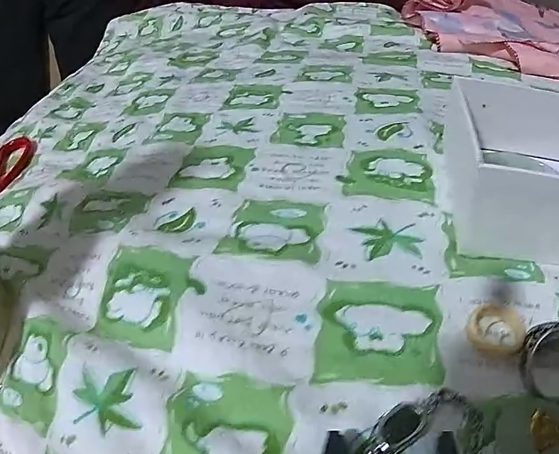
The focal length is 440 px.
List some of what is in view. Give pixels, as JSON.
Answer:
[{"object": "cream ring", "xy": [494, 329]}, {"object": "silver chain bracelet", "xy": [397, 445]}, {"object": "wide silver ring", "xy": [555, 350]}]

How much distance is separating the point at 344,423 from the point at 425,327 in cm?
4.7

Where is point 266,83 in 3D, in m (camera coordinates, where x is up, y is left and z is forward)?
(0.112, 0.015, 0.331)

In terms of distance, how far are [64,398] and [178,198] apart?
0.371 ft

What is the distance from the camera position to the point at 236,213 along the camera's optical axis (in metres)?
0.205

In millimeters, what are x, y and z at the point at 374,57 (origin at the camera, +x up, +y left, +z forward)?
(152, -74, 361)

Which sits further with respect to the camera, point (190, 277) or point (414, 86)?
point (414, 86)

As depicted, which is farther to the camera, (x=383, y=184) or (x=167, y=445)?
(x=383, y=184)

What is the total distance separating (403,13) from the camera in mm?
445

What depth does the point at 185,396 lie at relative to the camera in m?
0.134

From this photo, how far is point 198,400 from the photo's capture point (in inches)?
5.22

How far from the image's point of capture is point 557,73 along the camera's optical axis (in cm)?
32.9

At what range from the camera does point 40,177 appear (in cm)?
27.5

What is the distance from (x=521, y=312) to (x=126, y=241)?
0.565ft

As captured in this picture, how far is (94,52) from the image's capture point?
650mm

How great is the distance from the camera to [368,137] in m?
0.249

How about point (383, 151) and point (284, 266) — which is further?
point (383, 151)

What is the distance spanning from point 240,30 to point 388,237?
38.7cm
